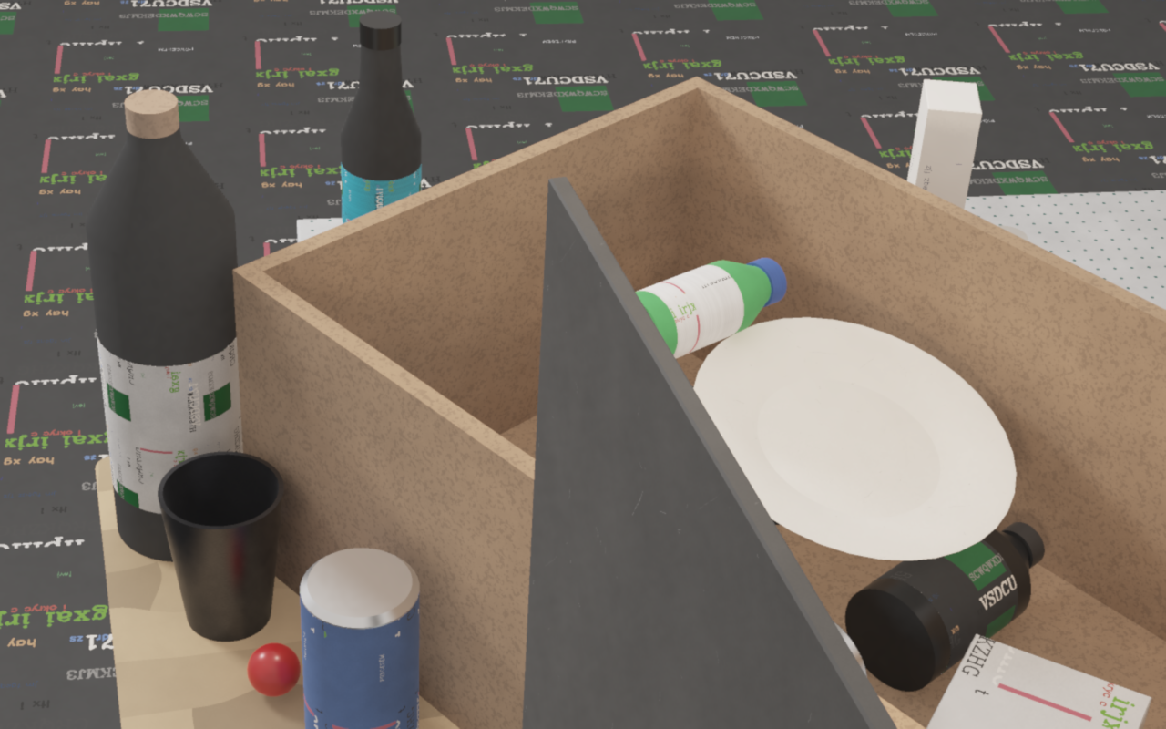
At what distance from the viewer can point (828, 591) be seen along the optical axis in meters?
1.310

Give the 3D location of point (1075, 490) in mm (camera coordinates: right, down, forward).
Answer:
(316, 81, 1295)

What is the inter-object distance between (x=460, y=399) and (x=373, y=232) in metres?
0.178

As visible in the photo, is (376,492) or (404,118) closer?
(376,492)

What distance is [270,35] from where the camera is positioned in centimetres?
360.8

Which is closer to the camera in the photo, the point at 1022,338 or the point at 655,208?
the point at 1022,338

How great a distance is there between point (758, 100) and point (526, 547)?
2513 mm

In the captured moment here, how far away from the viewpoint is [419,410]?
1.096 meters

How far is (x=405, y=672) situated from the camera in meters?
1.129

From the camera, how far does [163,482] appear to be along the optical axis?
1.214m

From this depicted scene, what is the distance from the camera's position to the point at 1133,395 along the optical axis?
1.232 metres

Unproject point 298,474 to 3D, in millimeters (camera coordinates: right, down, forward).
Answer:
(-173, 67, 1224)

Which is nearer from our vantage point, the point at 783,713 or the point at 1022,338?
the point at 783,713

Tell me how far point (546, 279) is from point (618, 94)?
2.659 m

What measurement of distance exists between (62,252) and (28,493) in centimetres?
56.8

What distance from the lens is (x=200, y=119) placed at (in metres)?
3.338

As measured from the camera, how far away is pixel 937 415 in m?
1.273
